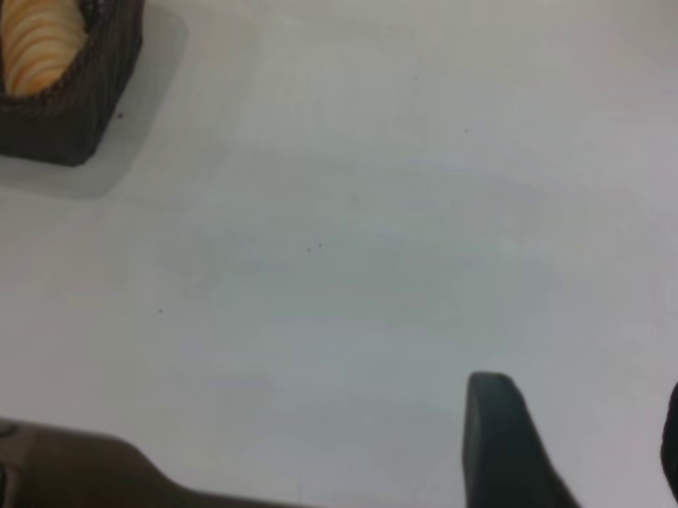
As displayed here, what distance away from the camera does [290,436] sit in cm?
41.0

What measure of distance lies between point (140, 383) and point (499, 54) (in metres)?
0.398

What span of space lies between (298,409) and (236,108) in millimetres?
253

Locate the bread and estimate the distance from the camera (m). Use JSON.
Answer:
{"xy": [43, 43], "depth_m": 0.486}

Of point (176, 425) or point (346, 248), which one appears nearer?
point (176, 425)

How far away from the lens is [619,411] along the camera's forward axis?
42.2cm

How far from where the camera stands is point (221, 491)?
0.395m

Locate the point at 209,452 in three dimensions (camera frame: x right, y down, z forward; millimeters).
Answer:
(-78, 121, 405)

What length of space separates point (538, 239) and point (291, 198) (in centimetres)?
18.7

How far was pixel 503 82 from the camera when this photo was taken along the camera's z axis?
54.7 cm

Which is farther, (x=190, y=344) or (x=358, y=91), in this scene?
(x=358, y=91)

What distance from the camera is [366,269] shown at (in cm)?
46.4

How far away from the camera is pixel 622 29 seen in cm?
57.6

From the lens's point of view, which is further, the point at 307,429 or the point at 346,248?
the point at 346,248

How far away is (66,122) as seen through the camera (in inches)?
16.86

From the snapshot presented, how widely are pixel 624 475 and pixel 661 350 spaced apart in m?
0.092

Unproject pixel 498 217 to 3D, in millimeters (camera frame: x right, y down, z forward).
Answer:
(124, -32, 486)

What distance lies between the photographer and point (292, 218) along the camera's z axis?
1.583 ft
